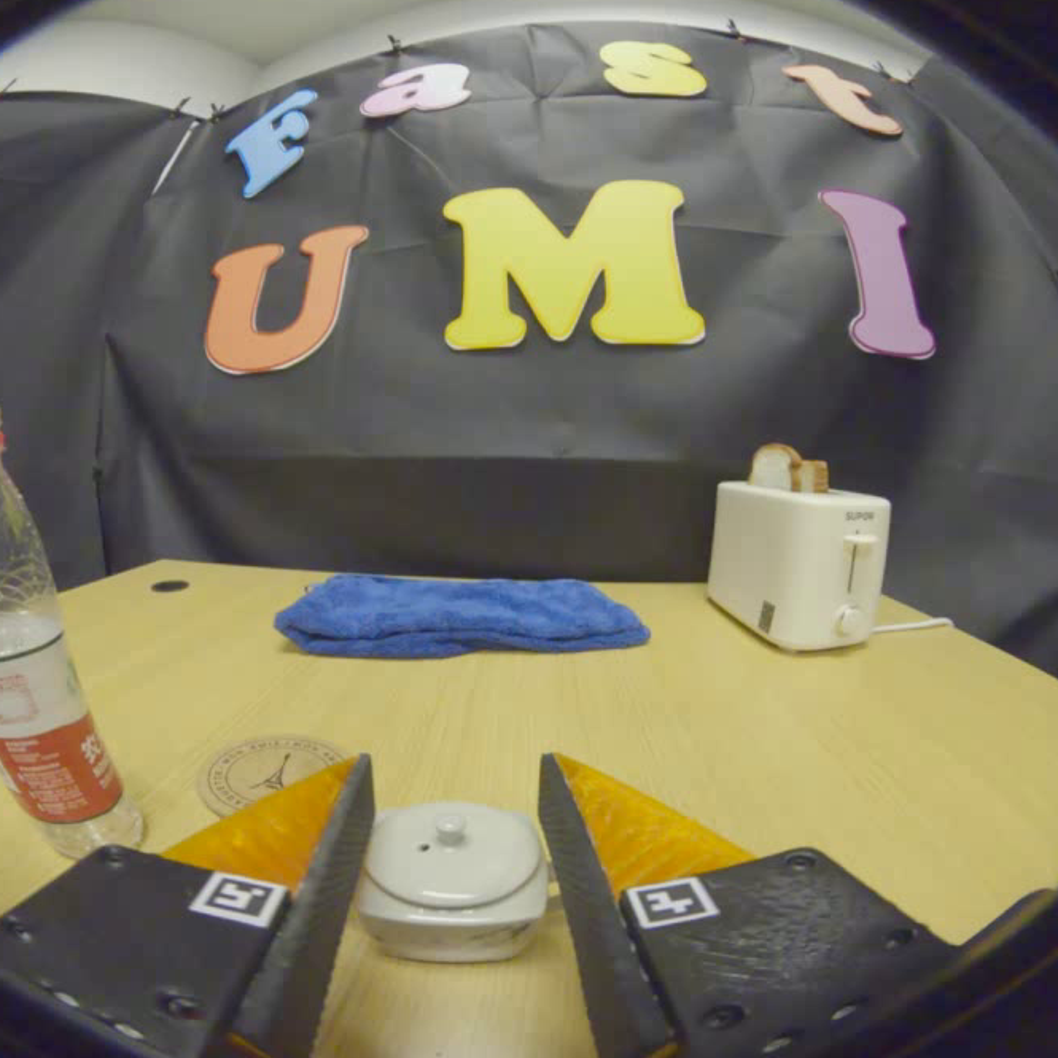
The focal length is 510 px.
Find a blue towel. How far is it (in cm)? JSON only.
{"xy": [366, 616], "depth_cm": 45.3}
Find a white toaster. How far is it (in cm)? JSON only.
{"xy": [797, 552], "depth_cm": 38.6}
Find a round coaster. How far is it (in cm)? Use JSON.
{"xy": [260, 764], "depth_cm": 24.8}
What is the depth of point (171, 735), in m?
0.269
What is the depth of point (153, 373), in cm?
76.9
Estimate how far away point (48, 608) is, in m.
0.152
